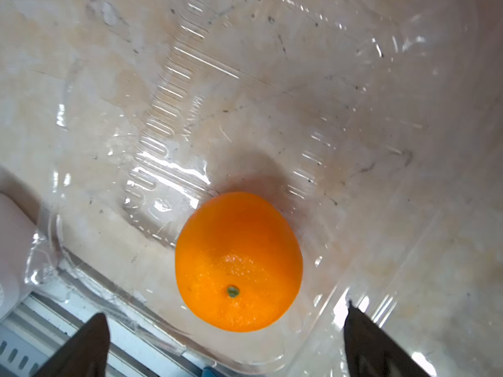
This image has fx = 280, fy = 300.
Operator: how far is the orange located at column 238, row 251 off the gripper centerline, left or right in cm?
Robot: right by 0.7 centimeters
Operator: The orange located at column 238, row 251: still ahead of the fingertips after they advance 10 centimeters in the direction they face?
[A] No
[B] Yes
Robot: A
